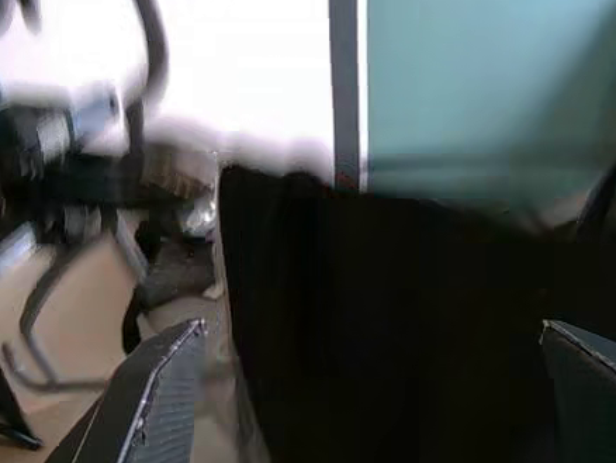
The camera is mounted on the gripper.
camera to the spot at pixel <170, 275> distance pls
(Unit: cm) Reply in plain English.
The distance between the lens and the spot at pixel <170, 275> is 91.1 centimetres.

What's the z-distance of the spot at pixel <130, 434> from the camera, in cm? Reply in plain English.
Relative to the camera, the spot at pixel <130, 434> sits at a depth of 7.5 centimetres.

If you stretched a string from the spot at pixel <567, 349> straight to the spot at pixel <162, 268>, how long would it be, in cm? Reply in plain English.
The vector from the spot at pixel <567, 349> to the spot at pixel <162, 268> has a length of 86.6 centimetres.

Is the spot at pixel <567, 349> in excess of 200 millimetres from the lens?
No

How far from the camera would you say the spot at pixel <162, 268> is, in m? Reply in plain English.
Looking through the camera, the spot at pixel <162, 268> is about 0.915 metres away.

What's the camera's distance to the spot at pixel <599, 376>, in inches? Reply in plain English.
Relative to the camera, the spot at pixel <599, 376> sits at a depth of 3.4 inches.

